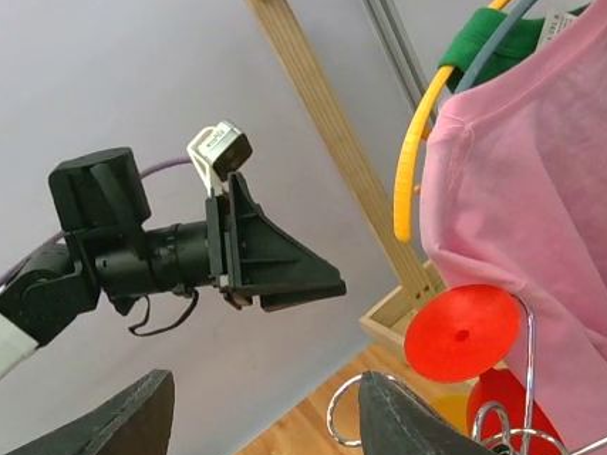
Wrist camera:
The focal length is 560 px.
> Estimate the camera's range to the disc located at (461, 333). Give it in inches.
13.8in from the camera.
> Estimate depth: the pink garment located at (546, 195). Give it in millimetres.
Approximately 354mm.
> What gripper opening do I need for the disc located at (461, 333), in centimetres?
The disc located at (461, 333): about 7.4cm.
